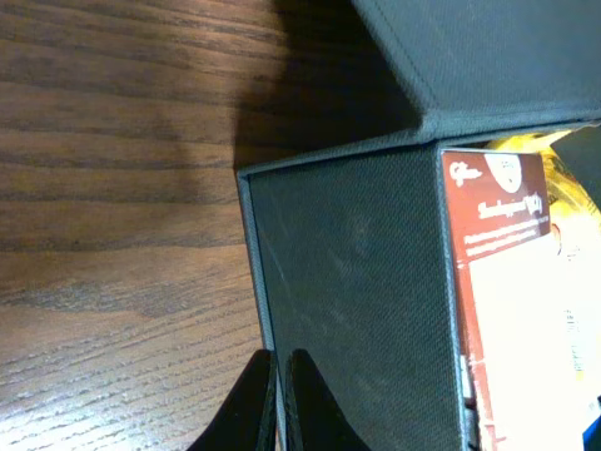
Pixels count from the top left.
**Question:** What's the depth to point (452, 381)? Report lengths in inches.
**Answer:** Point (452, 381) sits about 3.5 inches away.

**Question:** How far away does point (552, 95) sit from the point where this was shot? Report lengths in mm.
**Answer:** Estimated at 104 millimetres.

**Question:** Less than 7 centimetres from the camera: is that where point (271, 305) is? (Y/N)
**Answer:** N

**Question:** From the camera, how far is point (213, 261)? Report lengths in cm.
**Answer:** Estimated at 14.2 centimetres.

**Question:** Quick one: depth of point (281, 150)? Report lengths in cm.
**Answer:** It's 15.6 centimetres away.

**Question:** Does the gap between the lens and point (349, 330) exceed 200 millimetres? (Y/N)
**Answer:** N

